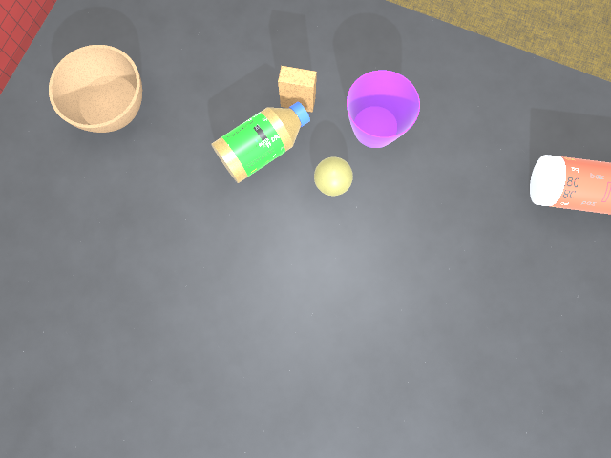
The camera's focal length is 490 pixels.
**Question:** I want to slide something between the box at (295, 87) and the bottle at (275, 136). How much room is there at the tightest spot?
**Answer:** 5 mm

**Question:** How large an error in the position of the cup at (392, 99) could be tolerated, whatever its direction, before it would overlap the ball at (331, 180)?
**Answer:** 36 mm

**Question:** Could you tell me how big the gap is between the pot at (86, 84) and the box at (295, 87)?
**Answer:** 178 mm

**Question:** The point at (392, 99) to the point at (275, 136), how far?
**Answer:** 168 mm

